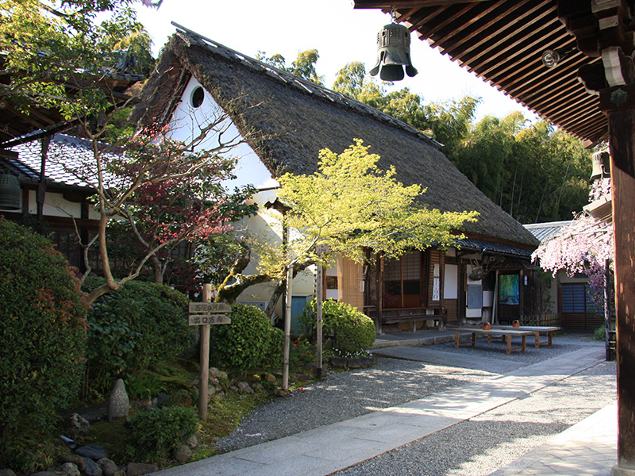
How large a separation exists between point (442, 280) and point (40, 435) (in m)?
11.6

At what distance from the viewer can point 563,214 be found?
26935 mm

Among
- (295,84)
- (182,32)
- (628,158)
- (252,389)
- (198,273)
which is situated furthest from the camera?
(295,84)

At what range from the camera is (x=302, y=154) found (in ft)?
35.1

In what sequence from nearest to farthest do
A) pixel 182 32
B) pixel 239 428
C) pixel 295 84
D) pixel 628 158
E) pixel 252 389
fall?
pixel 628 158, pixel 239 428, pixel 252 389, pixel 182 32, pixel 295 84

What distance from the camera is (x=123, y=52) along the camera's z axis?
6.39 m

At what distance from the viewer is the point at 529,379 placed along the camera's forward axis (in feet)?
26.8

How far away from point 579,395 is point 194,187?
6959 mm

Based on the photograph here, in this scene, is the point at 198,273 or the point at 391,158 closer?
the point at 198,273

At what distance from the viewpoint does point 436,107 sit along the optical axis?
25198 mm

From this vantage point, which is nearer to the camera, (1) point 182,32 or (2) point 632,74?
(2) point 632,74

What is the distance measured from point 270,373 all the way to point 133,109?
29.8 ft

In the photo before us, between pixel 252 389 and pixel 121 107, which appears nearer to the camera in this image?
pixel 121 107

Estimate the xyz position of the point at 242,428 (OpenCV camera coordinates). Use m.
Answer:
(-0.79, 2.00, 5.39)

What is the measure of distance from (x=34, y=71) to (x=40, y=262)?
7.60 feet

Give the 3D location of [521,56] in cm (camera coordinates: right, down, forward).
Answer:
(167, -149, 418)

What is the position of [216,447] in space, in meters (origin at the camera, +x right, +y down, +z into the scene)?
(-0.95, 1.95, 4.78)

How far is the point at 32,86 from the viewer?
5.13m

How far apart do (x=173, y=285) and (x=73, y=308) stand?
226 inches

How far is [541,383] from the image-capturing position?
7838 mm

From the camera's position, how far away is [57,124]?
668 cm

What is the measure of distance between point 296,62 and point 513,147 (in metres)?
12.1

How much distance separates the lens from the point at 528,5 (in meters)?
3.57
